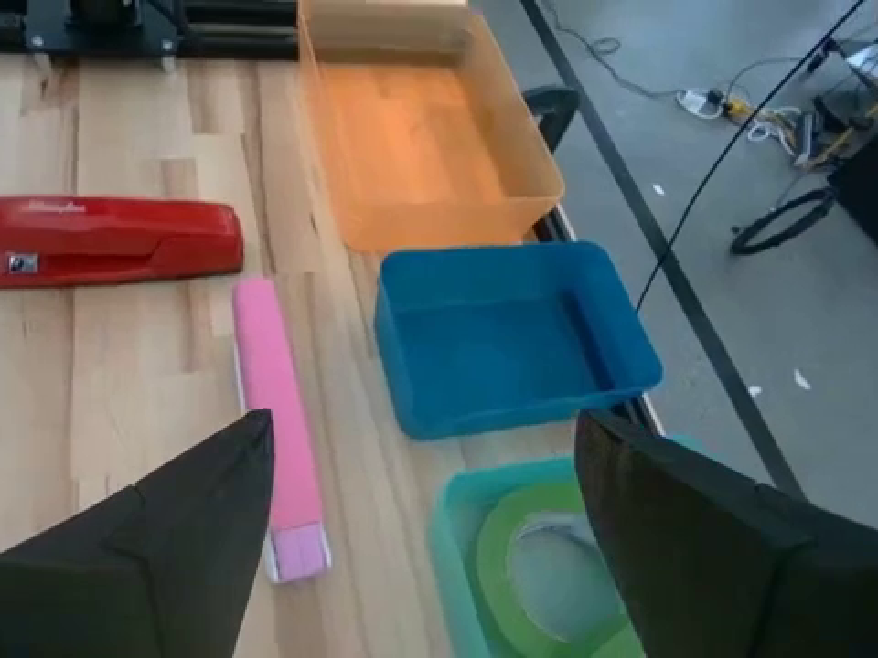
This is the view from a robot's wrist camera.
Q: For a student exercise: find the displacement, in the gripper frame, from the fingertips to the green tape roll at x=546, y=547.
A: 0.103 m to the right, 0.219 m down and 0.226 m forward
